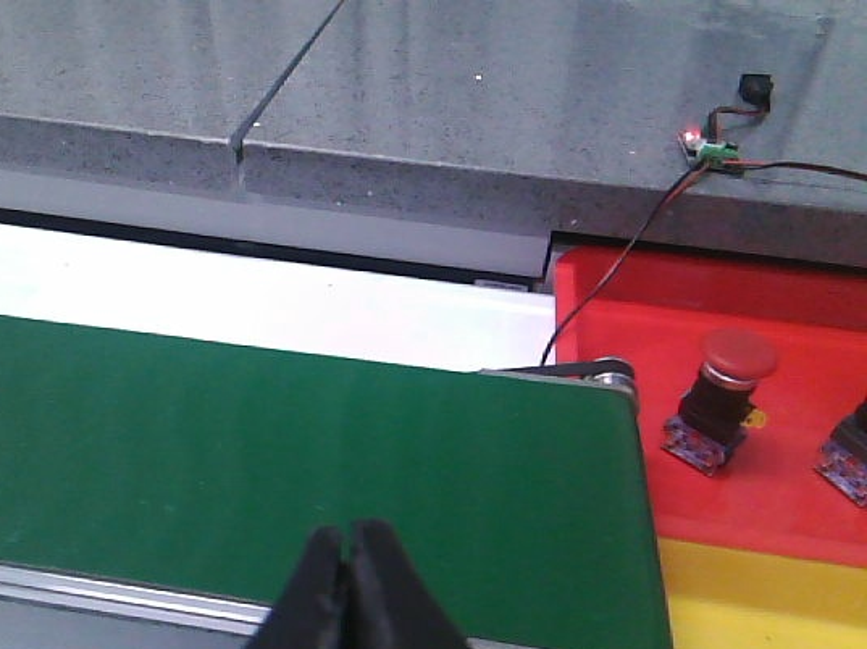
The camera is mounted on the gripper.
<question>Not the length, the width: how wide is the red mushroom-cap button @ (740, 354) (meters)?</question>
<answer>Maybe 0.04 meters.</answer>
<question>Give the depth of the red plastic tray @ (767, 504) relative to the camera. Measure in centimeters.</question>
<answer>Depth: 43 centimeters.</answer>
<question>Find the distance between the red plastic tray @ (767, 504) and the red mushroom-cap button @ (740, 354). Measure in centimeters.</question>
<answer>I get 9 centimeters.</answer>
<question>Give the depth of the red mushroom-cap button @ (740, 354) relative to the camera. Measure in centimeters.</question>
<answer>Approximately 41 centimeters.</answer>
